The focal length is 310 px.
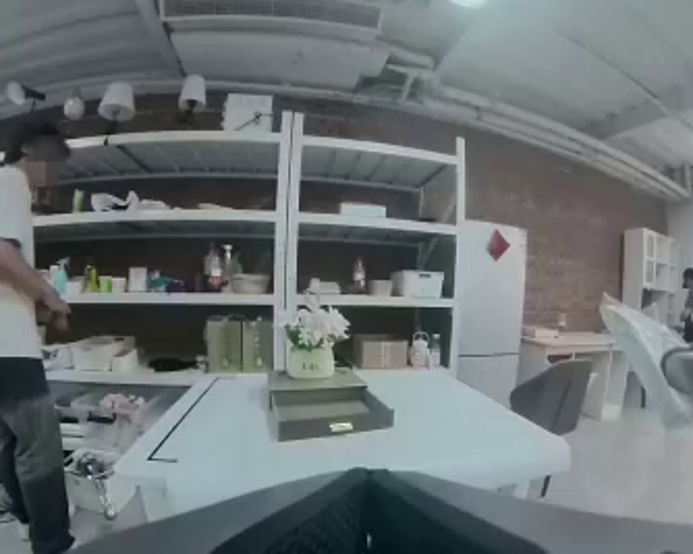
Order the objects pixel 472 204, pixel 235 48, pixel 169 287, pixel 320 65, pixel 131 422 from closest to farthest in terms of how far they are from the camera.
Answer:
pixel 131 422 < pixel 169 287 < pixel 235 48 < pixel 320 65 < pixel 472 204

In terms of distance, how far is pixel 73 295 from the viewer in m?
1.356

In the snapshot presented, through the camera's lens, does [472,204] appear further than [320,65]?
Yes

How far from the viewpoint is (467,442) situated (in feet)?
1.655

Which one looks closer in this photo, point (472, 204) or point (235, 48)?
point (235, 48)

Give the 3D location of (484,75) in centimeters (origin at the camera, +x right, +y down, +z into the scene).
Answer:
(113.1, -173.0, 233.2)

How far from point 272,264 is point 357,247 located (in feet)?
2.045

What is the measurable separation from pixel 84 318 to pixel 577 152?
14.693 feet

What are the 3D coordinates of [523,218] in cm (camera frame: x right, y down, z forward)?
(160.5, -56.5, 263.4)

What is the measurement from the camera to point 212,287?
1.554 meters

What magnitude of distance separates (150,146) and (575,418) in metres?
2.599

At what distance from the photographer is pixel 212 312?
6.803ft

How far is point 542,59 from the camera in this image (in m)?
1.972

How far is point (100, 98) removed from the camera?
6.474 ft

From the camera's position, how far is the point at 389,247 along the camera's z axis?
2342 mm

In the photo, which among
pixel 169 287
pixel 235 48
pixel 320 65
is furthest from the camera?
pixel 320 65

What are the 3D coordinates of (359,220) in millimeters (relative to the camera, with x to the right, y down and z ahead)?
(70, -296, 1644)

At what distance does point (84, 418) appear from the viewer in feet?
4.039

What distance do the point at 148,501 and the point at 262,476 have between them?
0.204 metres

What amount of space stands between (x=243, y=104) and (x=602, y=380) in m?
3.401

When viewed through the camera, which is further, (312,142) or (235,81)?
(235,81)

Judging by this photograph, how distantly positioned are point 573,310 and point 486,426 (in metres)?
2.943

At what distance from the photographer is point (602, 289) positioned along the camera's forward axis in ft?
9.293
